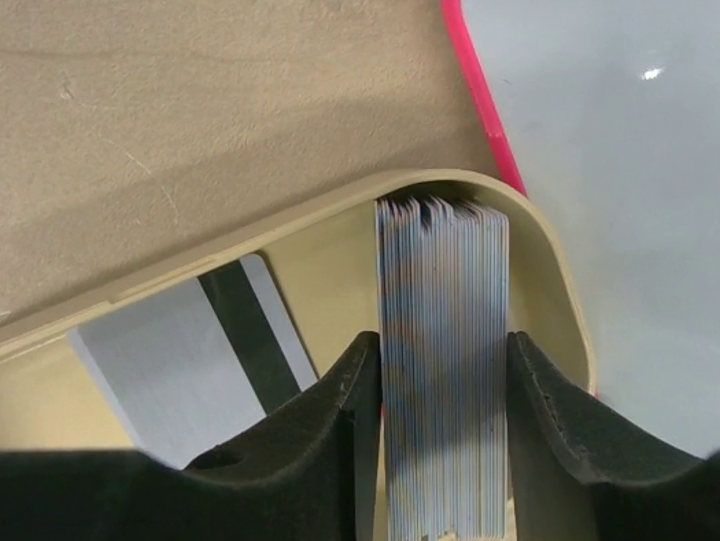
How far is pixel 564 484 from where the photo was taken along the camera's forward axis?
7.2 cm

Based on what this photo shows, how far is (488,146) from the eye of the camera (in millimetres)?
195

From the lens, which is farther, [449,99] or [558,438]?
[449,99]

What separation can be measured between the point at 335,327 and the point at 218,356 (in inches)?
1.42

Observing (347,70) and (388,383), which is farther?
(347,70)

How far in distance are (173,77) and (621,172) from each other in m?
0.14

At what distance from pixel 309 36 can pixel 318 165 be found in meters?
0.04

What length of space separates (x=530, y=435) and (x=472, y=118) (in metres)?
0.12

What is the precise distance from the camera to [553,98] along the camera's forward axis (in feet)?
0.62

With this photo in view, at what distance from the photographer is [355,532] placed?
0.337 ft

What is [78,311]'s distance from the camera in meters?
0.17

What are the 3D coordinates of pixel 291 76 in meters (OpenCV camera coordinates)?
(-0.019, -0.057, 0.182)

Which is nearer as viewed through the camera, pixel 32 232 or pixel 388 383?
pixel 388 383

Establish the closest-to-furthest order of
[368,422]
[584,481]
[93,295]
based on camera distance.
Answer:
[584,481] < [368,422] < [93,295]

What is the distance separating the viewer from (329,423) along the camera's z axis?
89 mm

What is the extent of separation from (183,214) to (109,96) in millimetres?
37

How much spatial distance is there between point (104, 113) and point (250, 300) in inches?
2.54

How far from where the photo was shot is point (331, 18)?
18.1cm

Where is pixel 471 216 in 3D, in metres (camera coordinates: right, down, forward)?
(0.027, -0.013, 0.143)

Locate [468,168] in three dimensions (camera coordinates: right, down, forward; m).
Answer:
(0.036, -0.034, 0.196)

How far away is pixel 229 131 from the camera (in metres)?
0.18

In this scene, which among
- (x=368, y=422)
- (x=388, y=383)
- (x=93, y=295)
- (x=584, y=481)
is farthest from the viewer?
(x=93, y=295)

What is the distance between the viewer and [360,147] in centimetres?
18.9
